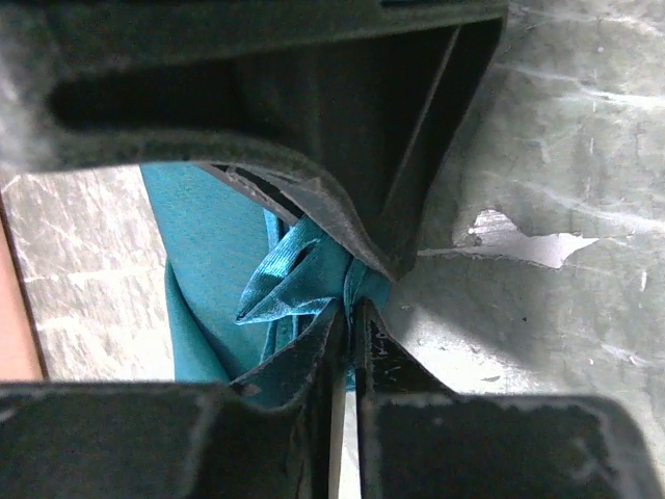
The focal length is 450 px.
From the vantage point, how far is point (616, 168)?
0.356 ft

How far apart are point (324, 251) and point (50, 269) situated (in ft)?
0.972

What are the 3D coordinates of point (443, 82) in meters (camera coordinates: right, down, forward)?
(0.028, -0.042, 0.110)

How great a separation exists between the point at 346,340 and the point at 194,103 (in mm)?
65

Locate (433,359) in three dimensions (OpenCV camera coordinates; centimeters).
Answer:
(3.6, 3.8, 15.4)

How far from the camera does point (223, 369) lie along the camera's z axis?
206 mm

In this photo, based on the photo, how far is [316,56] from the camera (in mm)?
73

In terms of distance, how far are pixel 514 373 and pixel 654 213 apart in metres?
0.062

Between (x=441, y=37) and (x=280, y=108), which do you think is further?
(x=441, y=37)

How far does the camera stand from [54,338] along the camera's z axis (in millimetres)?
366

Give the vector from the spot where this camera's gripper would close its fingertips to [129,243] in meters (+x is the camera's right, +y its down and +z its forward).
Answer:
(-0.122, -0.022, 0.117)

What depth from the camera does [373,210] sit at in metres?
0.107

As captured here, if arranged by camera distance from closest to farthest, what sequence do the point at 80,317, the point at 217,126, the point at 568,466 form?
1. the point at 568,466
2. the point at 217,126
3. the point at 80,317

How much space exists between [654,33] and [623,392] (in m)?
0.093

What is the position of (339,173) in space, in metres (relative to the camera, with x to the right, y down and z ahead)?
(0.002, -0.015, 0.090)

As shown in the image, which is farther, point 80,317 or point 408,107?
point 80,317

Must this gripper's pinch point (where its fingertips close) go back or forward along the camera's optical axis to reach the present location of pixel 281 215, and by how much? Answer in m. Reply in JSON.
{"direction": "back", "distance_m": 0.028}

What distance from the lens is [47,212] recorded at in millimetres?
324

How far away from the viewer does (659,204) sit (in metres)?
0.104

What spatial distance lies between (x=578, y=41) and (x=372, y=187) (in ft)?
0.216

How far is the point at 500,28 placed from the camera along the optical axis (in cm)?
10.0

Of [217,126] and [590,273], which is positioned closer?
[217,126]

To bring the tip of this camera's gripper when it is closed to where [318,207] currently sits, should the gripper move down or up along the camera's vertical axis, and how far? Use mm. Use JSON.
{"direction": "up", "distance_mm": 27}

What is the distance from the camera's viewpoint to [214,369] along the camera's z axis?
204 mm

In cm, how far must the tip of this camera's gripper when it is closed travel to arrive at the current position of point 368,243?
4.6

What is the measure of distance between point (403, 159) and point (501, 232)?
0.151 feet

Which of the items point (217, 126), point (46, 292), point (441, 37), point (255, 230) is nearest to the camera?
point (217, 126)
